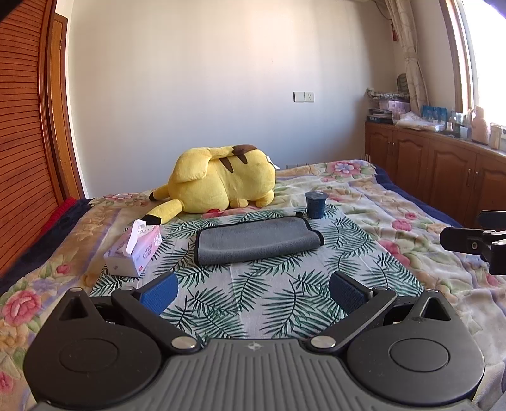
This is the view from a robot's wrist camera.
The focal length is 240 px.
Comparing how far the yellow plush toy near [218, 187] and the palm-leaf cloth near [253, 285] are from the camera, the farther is the yellow plush toy.
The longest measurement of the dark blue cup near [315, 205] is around 8 centimetres.
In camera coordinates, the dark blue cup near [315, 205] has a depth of 66 centimetres.
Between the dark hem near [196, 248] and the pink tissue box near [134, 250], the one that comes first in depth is the pink tissue box.
